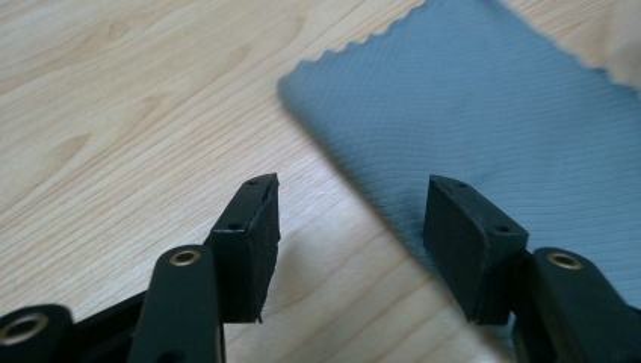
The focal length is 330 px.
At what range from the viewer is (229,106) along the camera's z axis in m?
0.147

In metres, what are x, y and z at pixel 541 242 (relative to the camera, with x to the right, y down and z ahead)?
(0.075, 0.021, 0.111)

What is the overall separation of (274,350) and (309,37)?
140 millimetres

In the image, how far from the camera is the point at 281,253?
0.116m

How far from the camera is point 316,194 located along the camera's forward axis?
0.125 metres

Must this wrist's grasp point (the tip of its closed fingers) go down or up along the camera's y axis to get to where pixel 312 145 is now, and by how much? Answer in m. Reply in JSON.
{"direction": "up", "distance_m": 0.022}

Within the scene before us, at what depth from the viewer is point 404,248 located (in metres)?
0.114

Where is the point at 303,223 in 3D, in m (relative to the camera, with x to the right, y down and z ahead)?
(-0.006, 0.015, 0.120)

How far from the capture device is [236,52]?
16.2 centimetres

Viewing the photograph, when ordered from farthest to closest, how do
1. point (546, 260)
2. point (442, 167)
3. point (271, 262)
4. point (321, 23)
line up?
point (321, 23) > point (442, 167) > point (271, 262) > point (546, 260)

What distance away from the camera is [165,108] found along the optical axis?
0.149m

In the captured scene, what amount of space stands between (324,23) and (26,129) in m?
0.148

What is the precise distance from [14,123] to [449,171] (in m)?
0.191

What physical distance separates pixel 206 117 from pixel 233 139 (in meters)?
0.019

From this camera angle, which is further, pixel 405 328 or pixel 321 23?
pixel 321 23

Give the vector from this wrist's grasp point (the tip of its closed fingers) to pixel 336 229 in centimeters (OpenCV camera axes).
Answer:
(-0.4, 1.0, 0.5)

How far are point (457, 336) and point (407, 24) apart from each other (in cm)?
14.2

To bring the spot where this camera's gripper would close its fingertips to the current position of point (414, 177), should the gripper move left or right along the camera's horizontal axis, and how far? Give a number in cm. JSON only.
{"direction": "right", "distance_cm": 2.1}

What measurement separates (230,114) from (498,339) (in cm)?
13.0

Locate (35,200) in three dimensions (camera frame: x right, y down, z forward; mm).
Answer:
(-114, 7, 130)

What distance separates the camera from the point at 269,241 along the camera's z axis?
8.8 centimetres

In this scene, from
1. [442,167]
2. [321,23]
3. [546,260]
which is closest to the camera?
[546,260]

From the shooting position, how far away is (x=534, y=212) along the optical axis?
0.117 m

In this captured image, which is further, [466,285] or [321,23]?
[321,23]

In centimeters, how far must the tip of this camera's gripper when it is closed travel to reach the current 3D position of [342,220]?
0.9

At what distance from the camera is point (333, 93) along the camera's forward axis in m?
0.141

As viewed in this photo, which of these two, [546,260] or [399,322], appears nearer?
[546,260]
